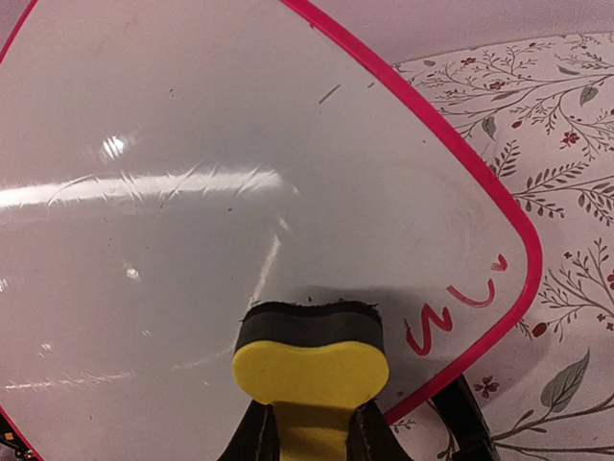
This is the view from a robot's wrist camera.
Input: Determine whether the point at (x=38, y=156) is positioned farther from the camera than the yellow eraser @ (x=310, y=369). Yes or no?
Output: Yes.
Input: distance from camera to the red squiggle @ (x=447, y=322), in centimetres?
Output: 10.5
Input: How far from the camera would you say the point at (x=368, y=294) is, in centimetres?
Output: 10.8
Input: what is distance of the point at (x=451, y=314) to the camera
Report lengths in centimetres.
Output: 10.5
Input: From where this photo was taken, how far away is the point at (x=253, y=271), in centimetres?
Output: 11.3
